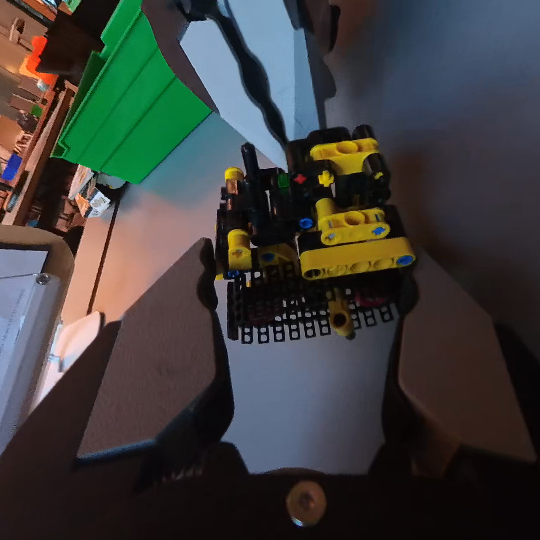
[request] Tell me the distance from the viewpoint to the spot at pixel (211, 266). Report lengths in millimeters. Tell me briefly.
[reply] Roughly 127mm from the viewpoint.
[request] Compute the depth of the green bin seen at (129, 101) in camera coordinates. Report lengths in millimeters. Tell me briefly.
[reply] Approximately 376mm.
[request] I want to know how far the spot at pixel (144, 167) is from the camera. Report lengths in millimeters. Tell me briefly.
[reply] Estimated at 474mm.
